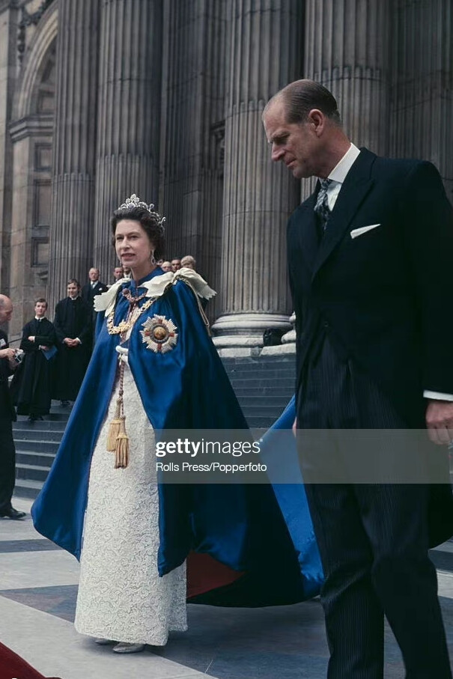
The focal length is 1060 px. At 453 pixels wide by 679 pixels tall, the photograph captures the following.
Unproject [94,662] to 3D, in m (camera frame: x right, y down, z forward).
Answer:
(-0.49, 1.20, 3.97)

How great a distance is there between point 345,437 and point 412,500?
0.24 m

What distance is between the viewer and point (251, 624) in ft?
15.8

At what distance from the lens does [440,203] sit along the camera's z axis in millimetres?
2834

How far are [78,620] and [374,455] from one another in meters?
1.93

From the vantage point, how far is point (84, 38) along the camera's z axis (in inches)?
744

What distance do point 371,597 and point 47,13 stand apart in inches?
869

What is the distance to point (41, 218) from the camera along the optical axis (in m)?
23.9

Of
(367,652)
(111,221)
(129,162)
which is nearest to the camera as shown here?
(367,652)

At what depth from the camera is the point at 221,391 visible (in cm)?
450

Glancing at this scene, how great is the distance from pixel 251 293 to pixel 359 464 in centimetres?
1093

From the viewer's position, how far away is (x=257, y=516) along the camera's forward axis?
4.56 meters

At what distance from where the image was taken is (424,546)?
2725mm

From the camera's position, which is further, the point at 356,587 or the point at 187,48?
the point at 187,48

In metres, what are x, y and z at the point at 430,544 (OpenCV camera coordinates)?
(0.54, 0.54, 2.81)

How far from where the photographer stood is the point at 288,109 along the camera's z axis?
2904mm

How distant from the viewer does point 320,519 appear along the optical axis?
2.94 meters

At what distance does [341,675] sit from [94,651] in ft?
5.08

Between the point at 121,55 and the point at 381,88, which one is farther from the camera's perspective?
the point at 121,55

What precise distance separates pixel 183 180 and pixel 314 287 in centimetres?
1657

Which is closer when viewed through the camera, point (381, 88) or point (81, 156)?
point (381, 88)

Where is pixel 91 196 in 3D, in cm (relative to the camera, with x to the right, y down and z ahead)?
(-238, -252, 1877)

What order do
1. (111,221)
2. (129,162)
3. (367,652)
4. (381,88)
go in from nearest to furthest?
(367,652), (111,221), (381,88), (129,162)
